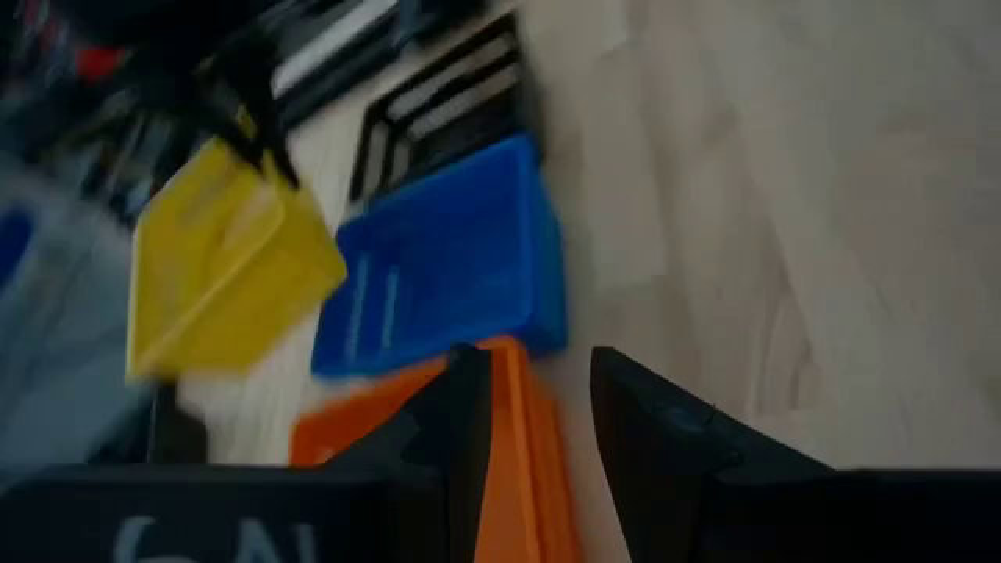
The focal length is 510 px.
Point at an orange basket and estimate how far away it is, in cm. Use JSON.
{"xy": [529, 429], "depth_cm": 20.6}
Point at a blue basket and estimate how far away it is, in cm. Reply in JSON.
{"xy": [454, 244], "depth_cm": 34.9}
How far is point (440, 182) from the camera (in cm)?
30.7
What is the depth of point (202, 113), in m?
0.259
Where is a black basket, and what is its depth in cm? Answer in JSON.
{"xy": [463, 103], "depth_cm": 42.6}
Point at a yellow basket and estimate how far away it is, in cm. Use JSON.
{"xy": [227, 225], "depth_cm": 32.5}
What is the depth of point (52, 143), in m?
0.241
